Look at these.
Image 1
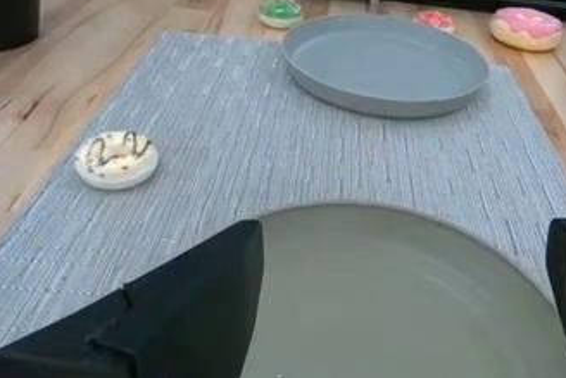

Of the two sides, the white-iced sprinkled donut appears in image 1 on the left.
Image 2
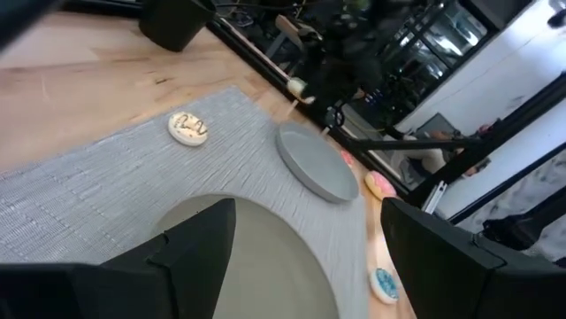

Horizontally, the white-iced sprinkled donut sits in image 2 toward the left.
